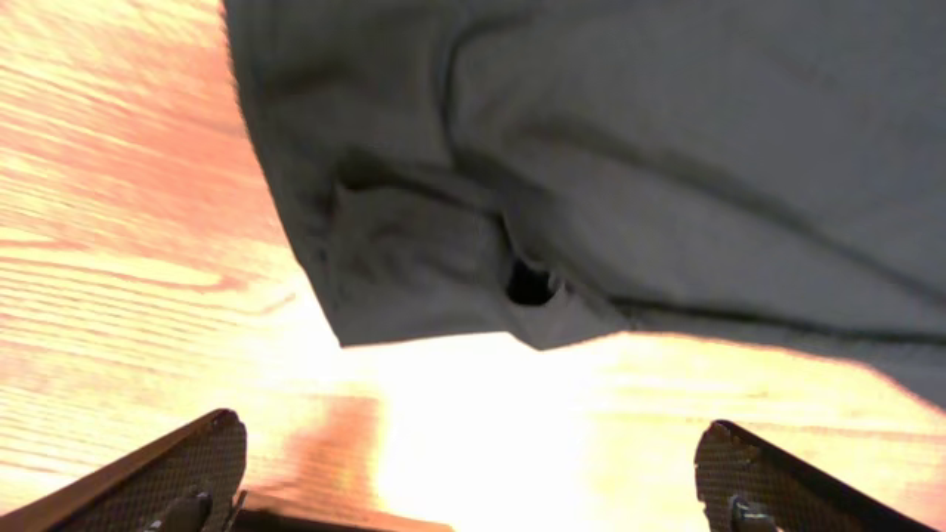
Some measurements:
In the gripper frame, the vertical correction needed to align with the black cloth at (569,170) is 5 mm up.
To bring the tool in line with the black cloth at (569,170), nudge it right.
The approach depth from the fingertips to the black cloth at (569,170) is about 184 mm.
